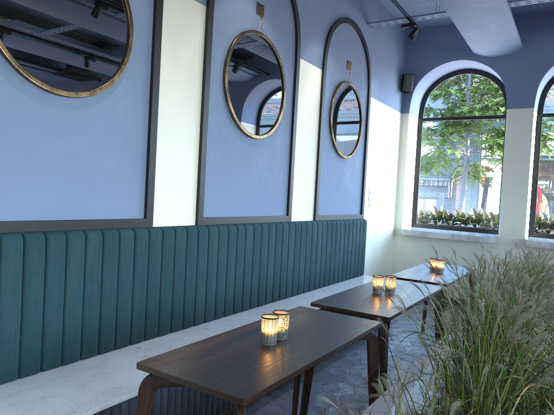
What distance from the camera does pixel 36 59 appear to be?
2.33m

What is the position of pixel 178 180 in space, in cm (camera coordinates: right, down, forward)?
(-66, -18, 322)

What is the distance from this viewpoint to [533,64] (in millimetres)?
6147

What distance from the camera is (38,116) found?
7.77 feet

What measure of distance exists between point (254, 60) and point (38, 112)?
1914mm

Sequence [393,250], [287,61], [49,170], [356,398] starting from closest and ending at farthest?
[49,170] → [356,398] → [287,61] → [393,250]

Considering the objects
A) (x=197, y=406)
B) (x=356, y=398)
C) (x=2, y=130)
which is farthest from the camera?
(x=356, y=398)

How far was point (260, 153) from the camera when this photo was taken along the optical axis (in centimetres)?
402

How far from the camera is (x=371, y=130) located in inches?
240

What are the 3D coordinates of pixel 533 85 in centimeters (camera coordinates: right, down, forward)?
(329, -156, 614)

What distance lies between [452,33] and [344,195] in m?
3.06

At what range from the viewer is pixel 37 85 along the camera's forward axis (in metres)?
2.33

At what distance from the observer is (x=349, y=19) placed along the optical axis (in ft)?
17.3

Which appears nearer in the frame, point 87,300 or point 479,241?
point 87,300

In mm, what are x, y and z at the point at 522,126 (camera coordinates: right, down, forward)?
(3180, -1046, 6205)

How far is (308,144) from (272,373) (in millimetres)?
3244

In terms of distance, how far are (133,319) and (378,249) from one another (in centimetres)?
434

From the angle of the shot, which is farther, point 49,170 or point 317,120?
point 317,120

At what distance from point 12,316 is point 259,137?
2.31m

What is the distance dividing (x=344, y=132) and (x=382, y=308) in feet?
9.51

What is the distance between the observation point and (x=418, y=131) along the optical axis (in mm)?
7396

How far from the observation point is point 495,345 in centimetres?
179
